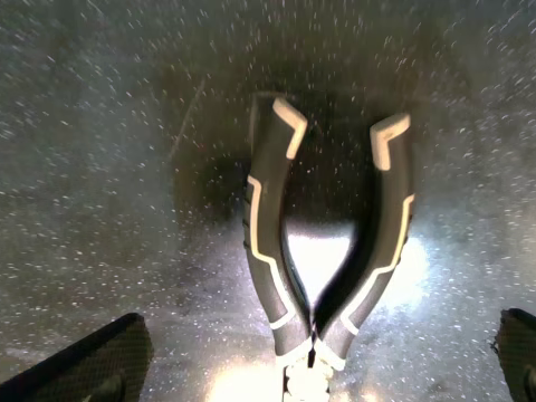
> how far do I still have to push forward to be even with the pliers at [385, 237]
about 0.04 m
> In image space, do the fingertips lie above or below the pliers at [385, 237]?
below
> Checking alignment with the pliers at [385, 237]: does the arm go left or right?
right
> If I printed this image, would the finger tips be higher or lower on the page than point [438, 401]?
higher
